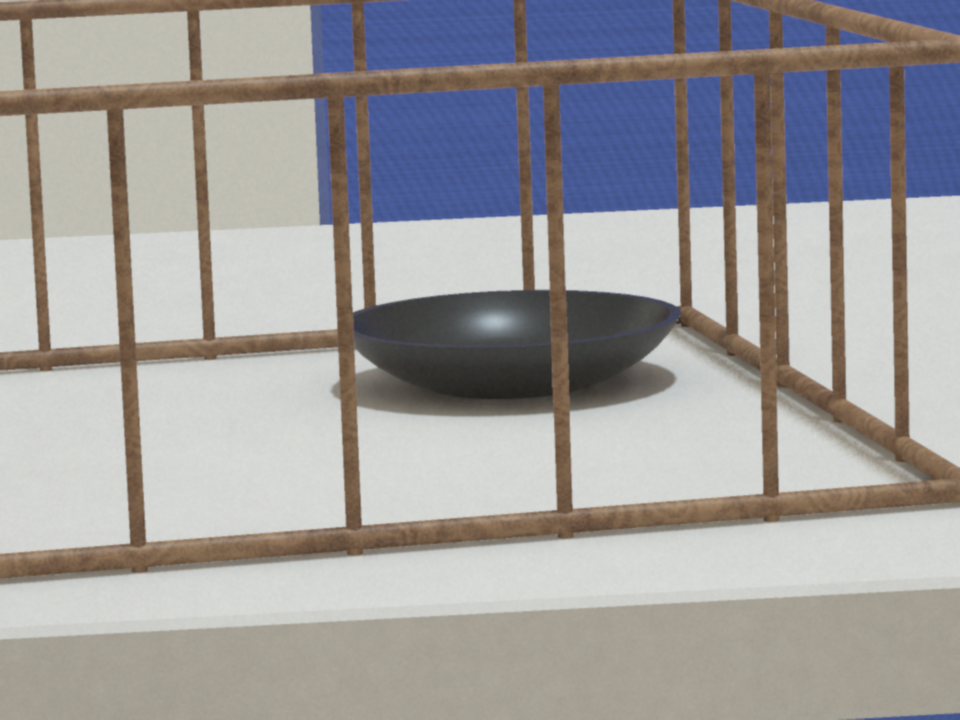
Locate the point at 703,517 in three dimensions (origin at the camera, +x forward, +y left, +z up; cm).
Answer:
(81.5, -5.1, -3.6)

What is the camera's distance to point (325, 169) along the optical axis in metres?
1.95

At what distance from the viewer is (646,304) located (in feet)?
3.34

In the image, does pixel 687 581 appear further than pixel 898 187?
No

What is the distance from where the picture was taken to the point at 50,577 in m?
0.79

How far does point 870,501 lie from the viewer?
822 millimetres

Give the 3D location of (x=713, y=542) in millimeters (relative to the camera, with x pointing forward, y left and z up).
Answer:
(801, -52, -41)

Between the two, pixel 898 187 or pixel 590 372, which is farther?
pixel 590 372

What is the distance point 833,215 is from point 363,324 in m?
0.15

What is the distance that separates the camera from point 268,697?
75.3 centimetres

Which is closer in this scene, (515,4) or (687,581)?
(687,581)

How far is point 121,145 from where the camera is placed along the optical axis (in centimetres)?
77.6

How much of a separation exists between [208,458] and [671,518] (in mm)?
151

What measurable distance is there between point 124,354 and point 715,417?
0.21 metres

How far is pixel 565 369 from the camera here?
2.637 feet

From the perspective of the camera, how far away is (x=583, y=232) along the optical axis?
1289mm

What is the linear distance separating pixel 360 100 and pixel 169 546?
28.7cm
